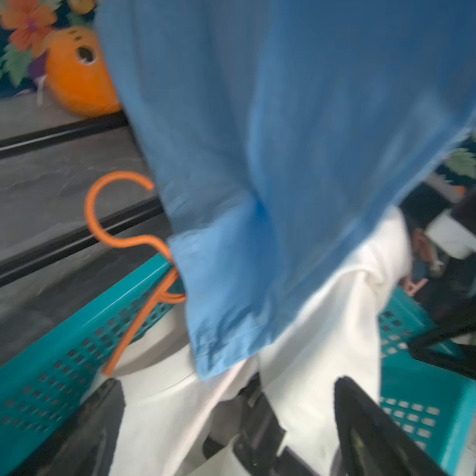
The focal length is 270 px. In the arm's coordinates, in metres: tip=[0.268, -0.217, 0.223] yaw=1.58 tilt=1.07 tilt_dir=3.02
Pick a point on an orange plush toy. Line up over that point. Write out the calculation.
Orange plush toy: pixel (78, 81)
Spot straight below the gripper: (193, 411)
Gap right in the image: about -0.180 m
Gap up in the image: about 0.346 m
Image right, in the arm's axes = (cos(yaw), sin(yaw)) = (cos(1.58), sin(1.58)) = (-0.009, 1.000)
Image up, in the arm's axes = (-sin(yaw), cos(yaw)) = (-1.000, -0.009)
Move = gap right * image right + gap up * image up = -0.180 * (-0.009, 1.000) + 0.346 * (-1.000, -0.009) = (-0.344, -0.183) m
Goal = tip + move = (0.268, -0.217) + (-0.344, -0.183) = (-0.076, -0.400) m
Distance to move = sqrt((-0.344)^2 + (-0.183)^2) = 0.390 m
Lined up to begin with (within 0.02 m)? 0.390 >= 0.02, so no
